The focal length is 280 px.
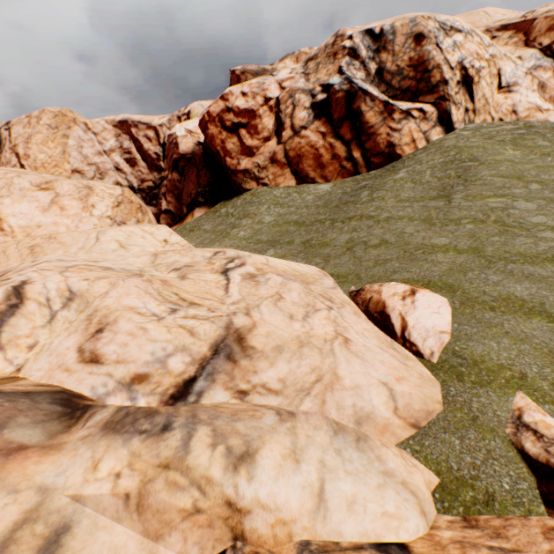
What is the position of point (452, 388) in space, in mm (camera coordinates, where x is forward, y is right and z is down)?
(6301, 3920, 2500)

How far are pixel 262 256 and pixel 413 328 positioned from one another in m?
6.85

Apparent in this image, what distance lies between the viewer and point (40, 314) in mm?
7453

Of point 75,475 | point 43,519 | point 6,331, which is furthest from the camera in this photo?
point 6,331

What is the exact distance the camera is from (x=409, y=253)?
1244 centimetres

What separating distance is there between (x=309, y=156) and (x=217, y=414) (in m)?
28.3

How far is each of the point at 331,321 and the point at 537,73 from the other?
4901cm

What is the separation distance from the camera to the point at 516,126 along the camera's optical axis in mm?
24673

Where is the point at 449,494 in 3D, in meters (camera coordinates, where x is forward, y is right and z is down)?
(4.68, 2.87, 3.62)

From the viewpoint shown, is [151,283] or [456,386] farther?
[151,283]

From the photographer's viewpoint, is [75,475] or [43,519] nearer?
[43,519]

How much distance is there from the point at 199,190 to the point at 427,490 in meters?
36.1

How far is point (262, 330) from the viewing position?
7.49 metres

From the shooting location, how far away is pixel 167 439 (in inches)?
169

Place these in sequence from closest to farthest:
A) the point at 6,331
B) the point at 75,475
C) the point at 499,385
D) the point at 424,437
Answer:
the point at 75,475
the point at 424,437
the point at 499,385
the point at 6,331

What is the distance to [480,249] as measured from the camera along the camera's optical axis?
11.3 meters

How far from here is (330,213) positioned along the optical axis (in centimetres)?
2092

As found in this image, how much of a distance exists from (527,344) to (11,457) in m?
10.6

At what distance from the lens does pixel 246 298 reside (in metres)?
8.80

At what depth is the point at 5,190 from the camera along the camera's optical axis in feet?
72.1

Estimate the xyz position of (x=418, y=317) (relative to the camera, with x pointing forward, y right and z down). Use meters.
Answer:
(8.34, 4.19, 1.20)

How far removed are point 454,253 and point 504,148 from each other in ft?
53.4

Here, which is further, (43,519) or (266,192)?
(266,192)
